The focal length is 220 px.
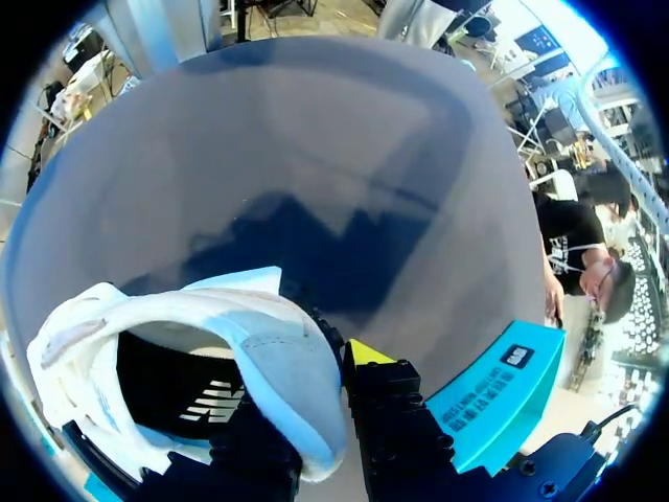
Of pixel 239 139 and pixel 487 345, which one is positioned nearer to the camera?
pixel 239 139

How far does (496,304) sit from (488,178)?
23.9cm

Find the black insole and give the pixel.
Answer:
[177, 391]

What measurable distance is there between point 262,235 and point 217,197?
0.218ft

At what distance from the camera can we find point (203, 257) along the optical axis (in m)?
0.203

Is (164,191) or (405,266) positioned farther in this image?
(405,266)

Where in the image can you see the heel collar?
(287, 366)

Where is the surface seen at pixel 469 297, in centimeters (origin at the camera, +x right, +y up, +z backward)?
(22.0, -6.6, -30.1)

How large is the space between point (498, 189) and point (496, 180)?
20mm

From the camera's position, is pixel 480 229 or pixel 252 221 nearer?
pixel 252 221

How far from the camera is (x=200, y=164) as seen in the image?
0.656ft

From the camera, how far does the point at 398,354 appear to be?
263 mm

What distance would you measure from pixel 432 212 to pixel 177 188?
1.058ft

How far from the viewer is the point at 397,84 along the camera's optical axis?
272 millimetres

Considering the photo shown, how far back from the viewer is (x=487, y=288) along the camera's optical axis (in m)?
0.315

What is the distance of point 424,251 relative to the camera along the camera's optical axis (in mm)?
275

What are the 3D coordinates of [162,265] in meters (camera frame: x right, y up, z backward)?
(-0.186, -0.010, -0.189)

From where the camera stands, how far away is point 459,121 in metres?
0.309

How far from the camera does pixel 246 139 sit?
0.702ft
